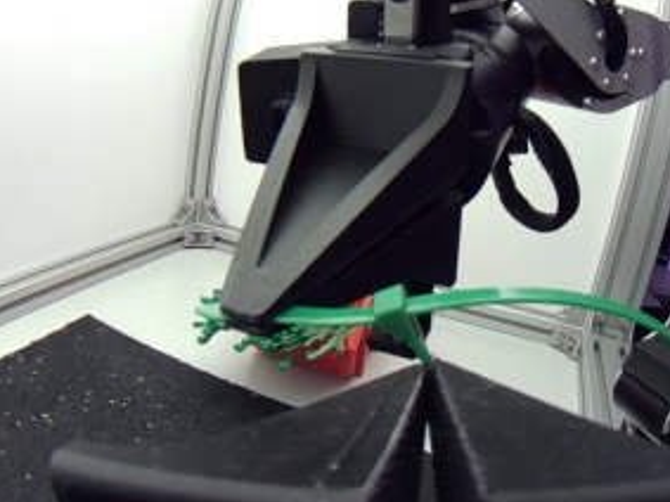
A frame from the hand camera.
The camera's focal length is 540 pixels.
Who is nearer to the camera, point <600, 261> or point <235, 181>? point <600, 261>
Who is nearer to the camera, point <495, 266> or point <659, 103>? point <659, 103>
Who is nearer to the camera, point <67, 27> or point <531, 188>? point <67, 27>
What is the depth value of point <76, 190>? about 714 mm
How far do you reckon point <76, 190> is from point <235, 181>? about 309 mm
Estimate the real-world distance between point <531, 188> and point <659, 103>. about 233 mm
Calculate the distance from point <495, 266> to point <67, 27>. about 720 mm
